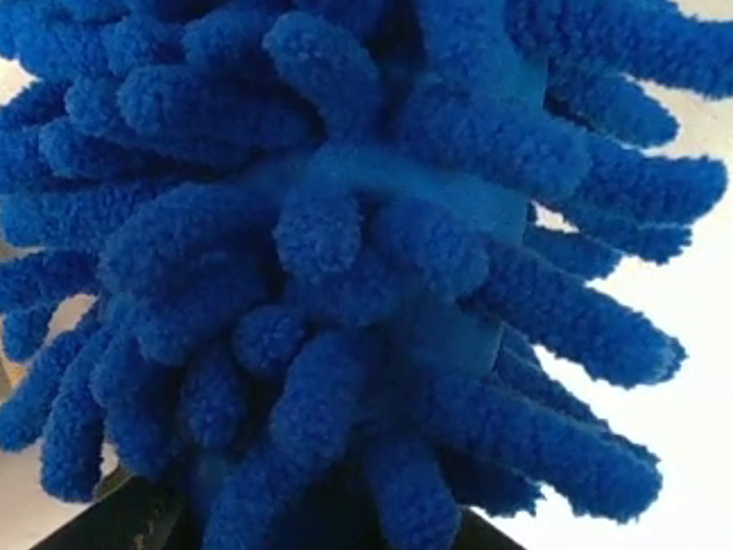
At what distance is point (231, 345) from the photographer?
99 mm

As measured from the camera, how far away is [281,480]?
97 millimetres

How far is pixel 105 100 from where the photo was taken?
98 millimetres

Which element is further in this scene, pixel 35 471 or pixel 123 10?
pixel 35 471

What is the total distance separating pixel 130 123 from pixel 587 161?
48mm

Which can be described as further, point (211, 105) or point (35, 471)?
point (35, 471)

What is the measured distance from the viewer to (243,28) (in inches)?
3.66

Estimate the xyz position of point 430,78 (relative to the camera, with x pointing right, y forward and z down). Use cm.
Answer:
(0.7, 9.5, -2.1)

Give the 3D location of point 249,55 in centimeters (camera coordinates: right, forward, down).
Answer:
(-1.2, 9.3, -2.3)

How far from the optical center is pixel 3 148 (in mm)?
105

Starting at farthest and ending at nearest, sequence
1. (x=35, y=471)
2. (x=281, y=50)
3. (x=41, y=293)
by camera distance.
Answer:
(x=35, y=471) → (x=41, y=293) → (x=281, y=50)

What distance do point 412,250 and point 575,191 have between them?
1.8 cm

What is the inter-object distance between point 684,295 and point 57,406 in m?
0.23

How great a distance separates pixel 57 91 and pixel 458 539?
7.2 centimetres

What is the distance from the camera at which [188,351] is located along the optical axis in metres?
0.10

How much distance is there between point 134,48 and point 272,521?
54mm

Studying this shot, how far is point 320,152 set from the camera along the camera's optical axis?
0.314ft

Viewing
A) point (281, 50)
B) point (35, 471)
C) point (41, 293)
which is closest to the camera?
point (281, 50)

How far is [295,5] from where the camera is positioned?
9.3 centimetres

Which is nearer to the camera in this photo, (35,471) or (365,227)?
(365,227)

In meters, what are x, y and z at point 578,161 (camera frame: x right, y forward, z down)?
(0.021, 0.093, -0.011)

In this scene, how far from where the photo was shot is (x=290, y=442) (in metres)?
0.09
